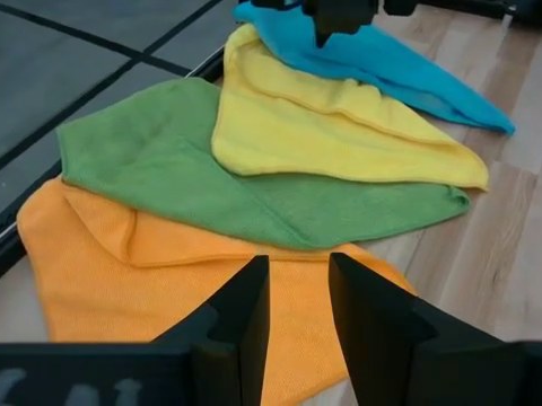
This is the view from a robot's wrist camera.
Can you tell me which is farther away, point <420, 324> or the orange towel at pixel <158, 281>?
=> The orange towel at pixel <158, 281>.
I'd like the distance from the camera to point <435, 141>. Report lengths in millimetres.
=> 404mm.
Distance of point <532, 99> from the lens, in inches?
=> 18in.
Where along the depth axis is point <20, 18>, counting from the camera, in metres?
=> 2.61m.
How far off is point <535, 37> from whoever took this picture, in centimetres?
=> 52cm.
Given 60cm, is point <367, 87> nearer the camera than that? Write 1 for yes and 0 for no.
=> 1
